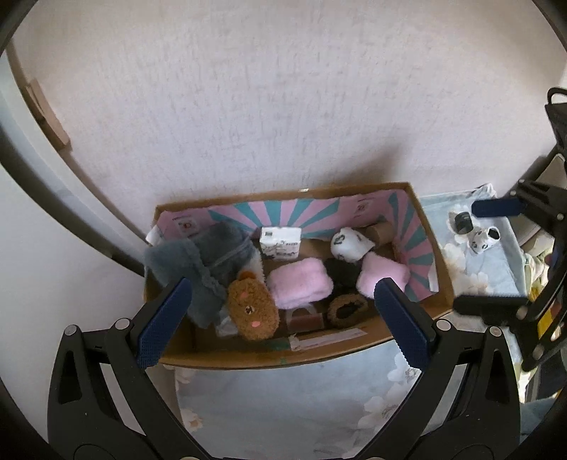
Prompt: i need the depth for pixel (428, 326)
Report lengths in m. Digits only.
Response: 0.064

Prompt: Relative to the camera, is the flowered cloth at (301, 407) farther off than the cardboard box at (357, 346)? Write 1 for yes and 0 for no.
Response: 1

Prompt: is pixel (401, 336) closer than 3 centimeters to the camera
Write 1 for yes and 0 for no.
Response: 0

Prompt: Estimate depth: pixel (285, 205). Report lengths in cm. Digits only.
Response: 25.5

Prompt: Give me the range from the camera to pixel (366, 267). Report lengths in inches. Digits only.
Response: 10.0

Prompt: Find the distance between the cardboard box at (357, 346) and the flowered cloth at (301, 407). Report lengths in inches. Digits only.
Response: 6.7

